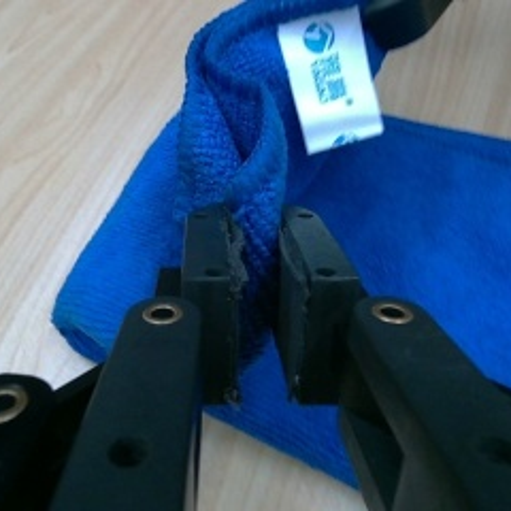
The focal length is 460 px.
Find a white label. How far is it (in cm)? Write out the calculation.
Location: (326, 75)
Edge pixels: (290, 90), (370, 70)
Size in the image = sqrt((370 - 290)**2 + (90 - 70)**2) = 82 px
Physical size ~ 2.2 cm
Distance from the camera = focal length * physical size / size in the image = 460 * 2.2 / 82 = 12.3 cm
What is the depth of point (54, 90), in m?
0.249
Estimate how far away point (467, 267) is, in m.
0.167
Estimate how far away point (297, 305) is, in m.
0.085
